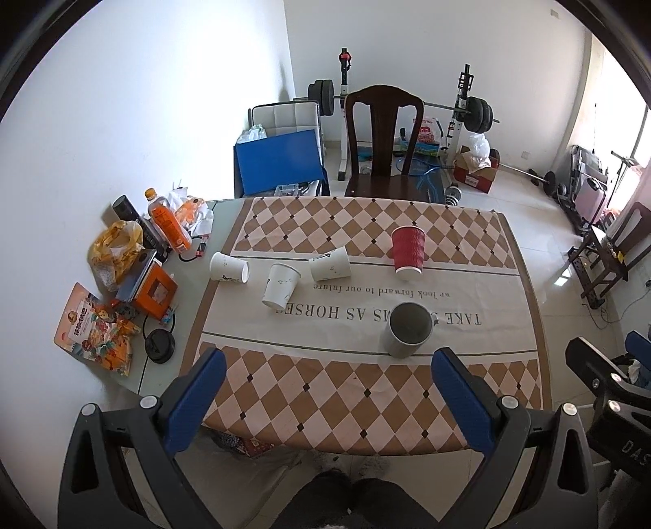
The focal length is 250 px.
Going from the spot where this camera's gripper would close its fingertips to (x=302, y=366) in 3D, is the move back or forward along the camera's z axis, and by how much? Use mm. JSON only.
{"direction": "forward", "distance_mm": 367}

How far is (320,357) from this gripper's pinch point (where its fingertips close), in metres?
0.400

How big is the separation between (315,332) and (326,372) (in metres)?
0.093

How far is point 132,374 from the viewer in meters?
0.482

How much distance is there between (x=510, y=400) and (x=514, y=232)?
2179 millimetres

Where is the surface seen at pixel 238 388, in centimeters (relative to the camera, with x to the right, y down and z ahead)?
(-19.0, 24.0, 47.3)

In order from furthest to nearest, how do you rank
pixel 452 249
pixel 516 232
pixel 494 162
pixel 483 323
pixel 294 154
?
1. pixel 494 162
2. pixel 516 232
3. pixel 294 154
4. pixel 452 249
5. pixel 483 323

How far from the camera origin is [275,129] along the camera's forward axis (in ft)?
4.205

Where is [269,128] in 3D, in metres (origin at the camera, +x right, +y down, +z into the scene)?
(-0.341, -0.883, 1.277)

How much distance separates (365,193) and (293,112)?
0.639 metres

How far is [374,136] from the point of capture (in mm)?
1219

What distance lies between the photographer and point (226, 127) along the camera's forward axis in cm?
101.5

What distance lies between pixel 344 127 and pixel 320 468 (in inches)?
104.79

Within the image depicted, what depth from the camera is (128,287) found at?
1.572 ft

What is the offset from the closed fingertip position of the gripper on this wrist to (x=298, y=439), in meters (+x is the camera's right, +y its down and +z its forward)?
(-0.056, 0.281, 0.280)

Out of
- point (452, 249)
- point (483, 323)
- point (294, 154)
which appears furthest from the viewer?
point (294, 154)

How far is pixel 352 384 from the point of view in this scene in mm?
470

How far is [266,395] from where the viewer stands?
1.526 ft

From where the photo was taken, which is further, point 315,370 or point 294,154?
point 294,154

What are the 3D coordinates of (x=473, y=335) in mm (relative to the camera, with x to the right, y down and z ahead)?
(342, 139, 502)

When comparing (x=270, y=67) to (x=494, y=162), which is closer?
(x=270, y=67)

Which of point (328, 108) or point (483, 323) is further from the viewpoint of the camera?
point (328, 108)

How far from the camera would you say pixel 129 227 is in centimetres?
49.0

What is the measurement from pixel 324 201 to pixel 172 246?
50.5 centimetres

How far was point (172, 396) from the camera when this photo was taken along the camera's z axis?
0.071m

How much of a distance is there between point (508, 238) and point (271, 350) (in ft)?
2.567

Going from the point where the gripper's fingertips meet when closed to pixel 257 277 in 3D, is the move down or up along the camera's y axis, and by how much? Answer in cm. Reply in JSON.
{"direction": "up", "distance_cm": 3.3}
